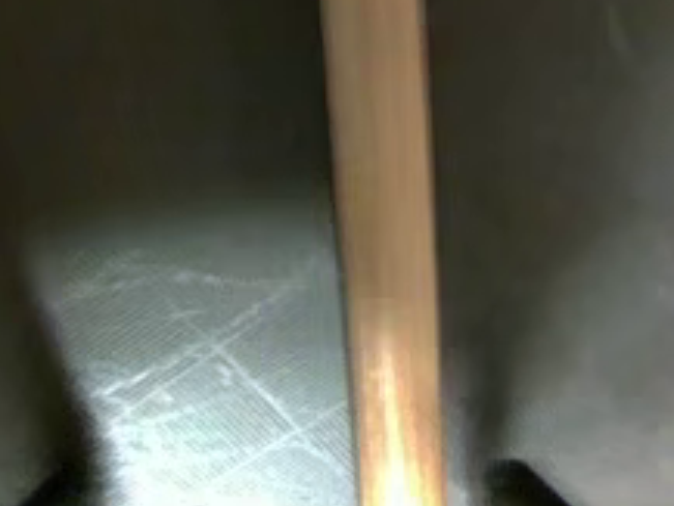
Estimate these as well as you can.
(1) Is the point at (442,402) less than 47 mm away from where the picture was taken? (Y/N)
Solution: N
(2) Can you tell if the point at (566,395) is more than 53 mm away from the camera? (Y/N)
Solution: Y
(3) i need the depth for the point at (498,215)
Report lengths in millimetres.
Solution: 89 mm
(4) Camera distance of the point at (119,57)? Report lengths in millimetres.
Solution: 74 mm
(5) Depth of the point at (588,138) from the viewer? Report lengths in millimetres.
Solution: 87 mm
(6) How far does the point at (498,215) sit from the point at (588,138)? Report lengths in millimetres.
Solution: 10 mm
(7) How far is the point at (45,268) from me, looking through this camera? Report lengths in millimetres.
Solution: 83 mm
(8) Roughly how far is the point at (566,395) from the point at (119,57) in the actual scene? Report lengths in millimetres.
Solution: 55 mm
